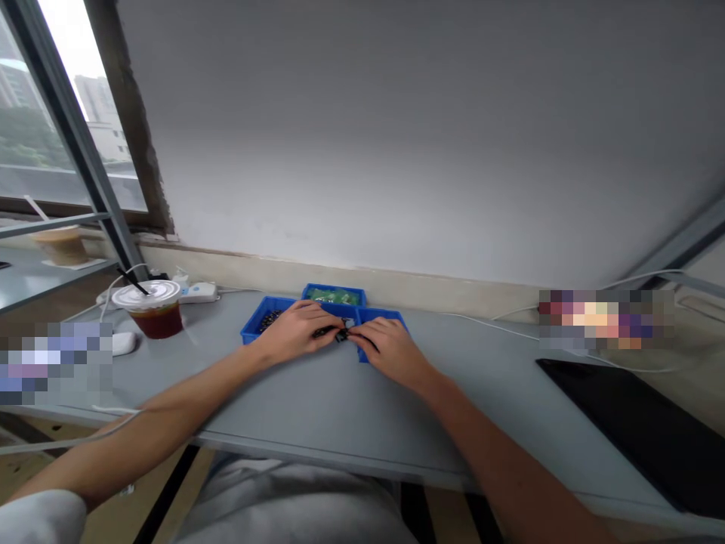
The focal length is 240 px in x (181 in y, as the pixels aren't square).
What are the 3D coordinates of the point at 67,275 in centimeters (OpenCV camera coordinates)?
(-71.8, 1.3, 45.2)

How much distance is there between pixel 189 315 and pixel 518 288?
0.775m

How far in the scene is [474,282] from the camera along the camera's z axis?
0.624 meters

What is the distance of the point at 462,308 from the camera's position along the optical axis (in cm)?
67.1

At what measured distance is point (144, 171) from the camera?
0.427m

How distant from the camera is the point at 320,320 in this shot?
34.7cm

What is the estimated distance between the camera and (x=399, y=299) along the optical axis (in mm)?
631

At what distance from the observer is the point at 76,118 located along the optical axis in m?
0.332

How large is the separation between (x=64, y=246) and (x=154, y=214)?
0.260 meters

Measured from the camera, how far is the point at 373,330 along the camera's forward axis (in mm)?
374

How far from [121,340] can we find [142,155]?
19.06 inches

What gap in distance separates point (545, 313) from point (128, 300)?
0.827 meters

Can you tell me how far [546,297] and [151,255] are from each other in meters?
0.959

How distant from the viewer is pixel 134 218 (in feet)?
1.572

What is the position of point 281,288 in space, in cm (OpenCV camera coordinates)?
(-22.0, 6.1, 61.1)

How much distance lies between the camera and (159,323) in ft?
1.216

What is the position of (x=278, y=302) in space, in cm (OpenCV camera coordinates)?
(-19.2, 9.4, 51.1)
